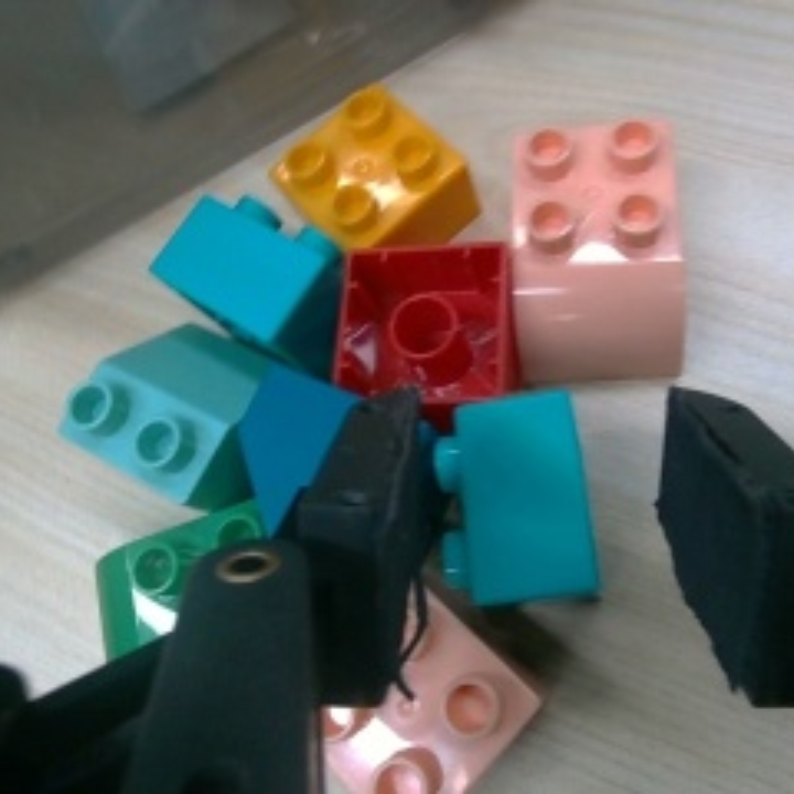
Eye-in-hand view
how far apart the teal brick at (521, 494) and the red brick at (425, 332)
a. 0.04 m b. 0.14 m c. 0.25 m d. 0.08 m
a
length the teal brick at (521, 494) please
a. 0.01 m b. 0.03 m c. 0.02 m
b
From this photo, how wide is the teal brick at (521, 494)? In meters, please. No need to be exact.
0.02 m.
